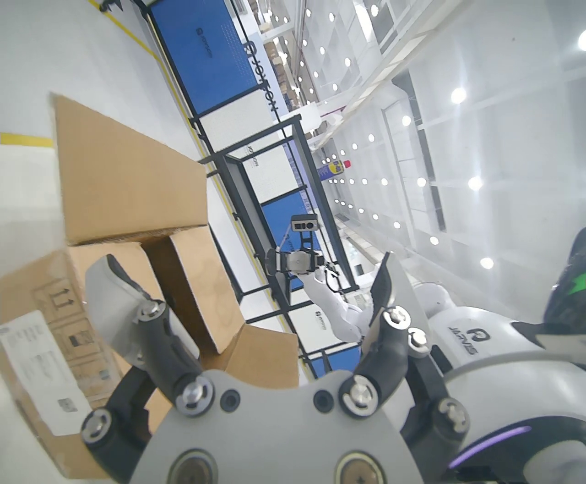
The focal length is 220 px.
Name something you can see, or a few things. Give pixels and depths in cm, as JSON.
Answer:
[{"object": "box", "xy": [115, 192], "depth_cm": 21.6}]

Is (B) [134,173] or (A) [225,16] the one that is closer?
(B) [134,173]

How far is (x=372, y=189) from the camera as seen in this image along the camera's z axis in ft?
20.254

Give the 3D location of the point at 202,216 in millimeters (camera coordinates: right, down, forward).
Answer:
(-154, -59, 436)

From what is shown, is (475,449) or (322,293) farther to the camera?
(322,293)

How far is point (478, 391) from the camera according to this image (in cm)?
30.6

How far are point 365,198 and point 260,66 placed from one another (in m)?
4.696

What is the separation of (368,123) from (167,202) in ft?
21.034

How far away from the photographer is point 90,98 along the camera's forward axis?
51.99 inches

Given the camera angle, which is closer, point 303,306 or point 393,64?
point 303,306

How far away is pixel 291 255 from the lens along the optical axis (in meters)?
0.518

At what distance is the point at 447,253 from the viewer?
16.235 ft

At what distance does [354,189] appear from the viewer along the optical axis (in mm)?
6525

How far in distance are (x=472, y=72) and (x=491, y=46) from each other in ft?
1.406

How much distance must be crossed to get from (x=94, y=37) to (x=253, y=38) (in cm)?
216.7

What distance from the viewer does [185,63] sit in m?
2.715

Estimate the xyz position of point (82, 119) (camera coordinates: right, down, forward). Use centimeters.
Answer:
(-17.1, -10.9, 17.6)

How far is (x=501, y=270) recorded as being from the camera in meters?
3.914
